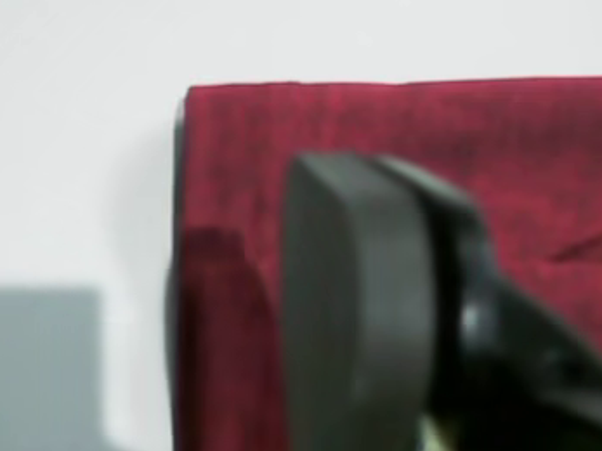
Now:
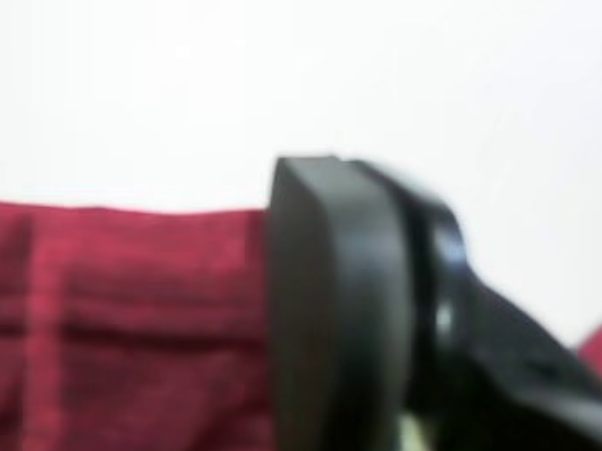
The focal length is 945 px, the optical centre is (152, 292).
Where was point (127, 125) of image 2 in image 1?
out of view
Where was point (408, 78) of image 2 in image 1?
out of view
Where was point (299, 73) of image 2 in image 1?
out of view
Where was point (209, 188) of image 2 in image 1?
out of view
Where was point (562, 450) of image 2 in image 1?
on the gripper
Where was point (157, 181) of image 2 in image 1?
out of view
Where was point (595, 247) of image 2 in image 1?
out of view
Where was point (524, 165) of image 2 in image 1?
out of view
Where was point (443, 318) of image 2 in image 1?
on the gripper
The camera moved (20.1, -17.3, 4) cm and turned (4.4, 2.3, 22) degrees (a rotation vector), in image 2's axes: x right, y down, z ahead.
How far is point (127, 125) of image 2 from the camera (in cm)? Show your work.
Same point in image 1: out of view, so can't triangulate
Estimated depth: about 15.9 cm
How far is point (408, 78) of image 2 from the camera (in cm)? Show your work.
Same point in image 1: out of view, so can't triangulate
Estimated depth: about 14.9 cm
